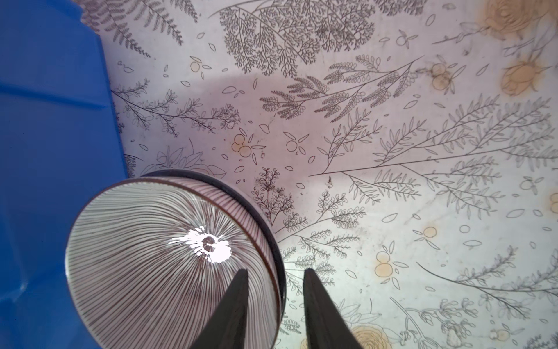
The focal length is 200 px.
Q: What is the depth value of the striped bowl at x=157, y=265? Report lengths in cm.
A: 13.3
Q: What is the depth value of the spot at x=368, y=75? Report lengths in cm.
A: 13.7
Q: What is the depth value of the spot at x=500, y=74? Report lengths in cm.
A: 12.6
Q: What is the depth value of the spot at x=452, y=52? Report lengths in cm.
A: 12.8
Q: What is the depth value of the spot at x=154, y=320? Report lengths in cm.
A: 12.3
Q: What is the depth value of the spot at x=98, y=330? Report lengths in cm.
A: 10.5
